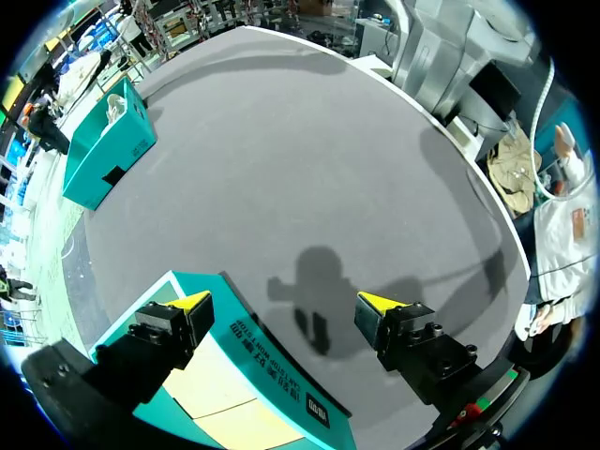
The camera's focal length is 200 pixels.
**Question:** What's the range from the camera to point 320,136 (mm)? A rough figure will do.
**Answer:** 374

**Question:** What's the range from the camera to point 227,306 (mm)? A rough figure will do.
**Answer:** 248

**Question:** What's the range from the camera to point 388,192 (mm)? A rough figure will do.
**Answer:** 336

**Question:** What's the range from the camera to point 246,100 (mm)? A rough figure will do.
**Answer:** 416

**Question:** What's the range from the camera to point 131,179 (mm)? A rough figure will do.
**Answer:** 377

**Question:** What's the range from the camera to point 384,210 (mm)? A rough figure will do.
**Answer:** 328

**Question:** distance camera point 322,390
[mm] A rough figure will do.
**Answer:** 251

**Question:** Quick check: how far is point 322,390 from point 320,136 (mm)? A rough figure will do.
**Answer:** 482

